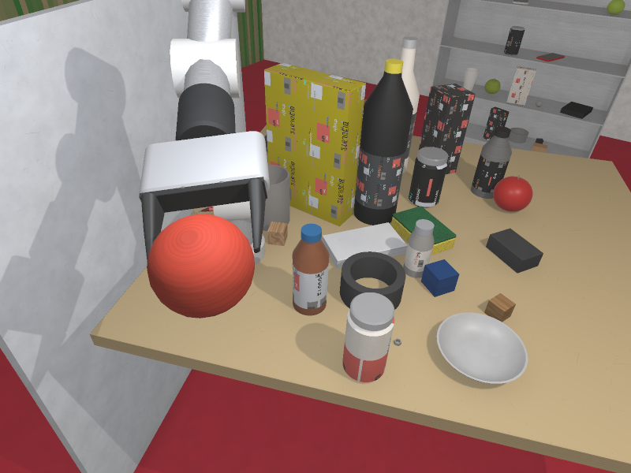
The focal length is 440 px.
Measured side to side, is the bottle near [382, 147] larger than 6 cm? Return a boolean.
true

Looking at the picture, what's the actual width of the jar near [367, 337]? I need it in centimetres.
About 5.7 cm across.

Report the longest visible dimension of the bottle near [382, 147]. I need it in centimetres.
Approximately 31.2 cm.

